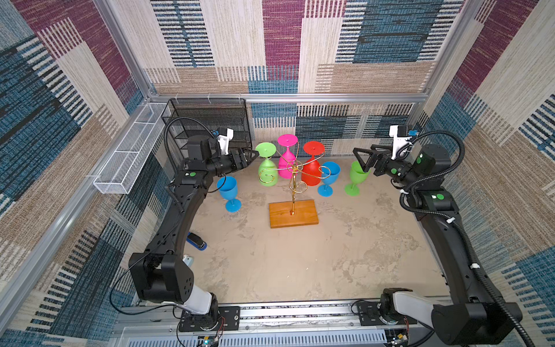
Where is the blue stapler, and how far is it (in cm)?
(198, 242), 87.5 cm
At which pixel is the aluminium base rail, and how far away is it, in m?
(300, 325), 0.738 m
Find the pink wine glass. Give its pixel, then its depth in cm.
(288, 164), 76.8 cm
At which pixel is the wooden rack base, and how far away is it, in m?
(289, 213), 0.989 m
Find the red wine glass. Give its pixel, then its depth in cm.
(311, 171), 84.0 cm
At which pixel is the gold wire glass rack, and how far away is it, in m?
(266, 174), 0.841 m
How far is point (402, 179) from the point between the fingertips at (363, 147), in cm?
15.2
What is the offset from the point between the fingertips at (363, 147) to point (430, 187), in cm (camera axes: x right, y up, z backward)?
10.6, -11.8, 15.1
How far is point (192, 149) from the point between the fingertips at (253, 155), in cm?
22.6
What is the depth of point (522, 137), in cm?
59.2
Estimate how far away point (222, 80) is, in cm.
91.0
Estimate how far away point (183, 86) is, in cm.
92.5
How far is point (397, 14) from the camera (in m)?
0.741
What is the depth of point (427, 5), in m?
0.728
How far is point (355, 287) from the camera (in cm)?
81.4
